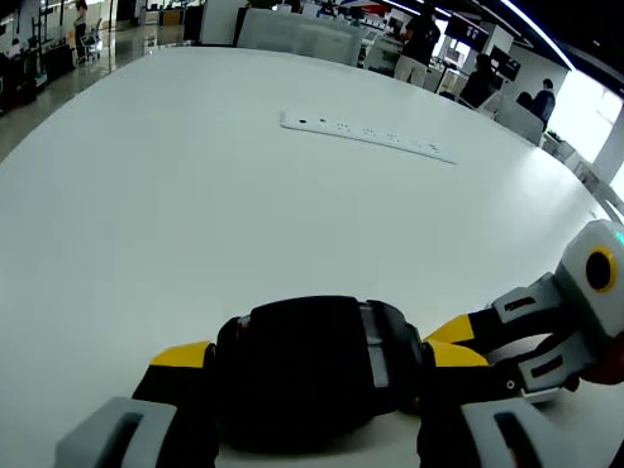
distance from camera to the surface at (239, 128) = 31.1 cm
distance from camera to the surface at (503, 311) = 14.3 cm
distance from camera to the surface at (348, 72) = 70.1 cm
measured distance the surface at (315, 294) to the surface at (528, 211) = 43.2 cm
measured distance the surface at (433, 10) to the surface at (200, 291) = 308.1 cm
